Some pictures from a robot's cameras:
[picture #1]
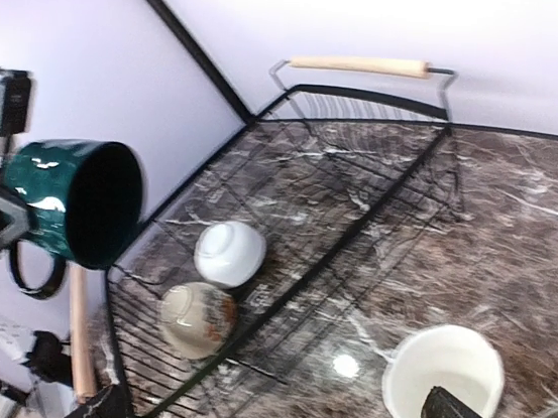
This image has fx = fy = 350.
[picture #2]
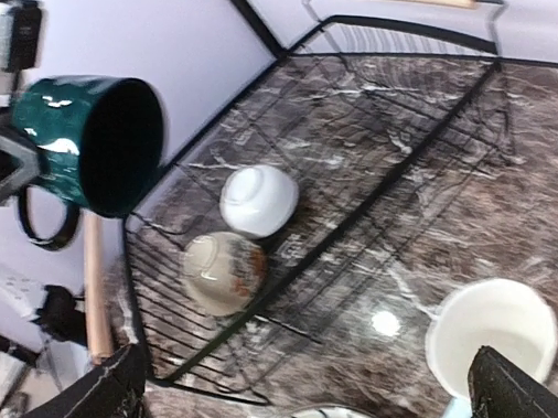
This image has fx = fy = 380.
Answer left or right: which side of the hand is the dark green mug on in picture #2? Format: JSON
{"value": "left"}
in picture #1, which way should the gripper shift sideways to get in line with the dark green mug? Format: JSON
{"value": "left"}
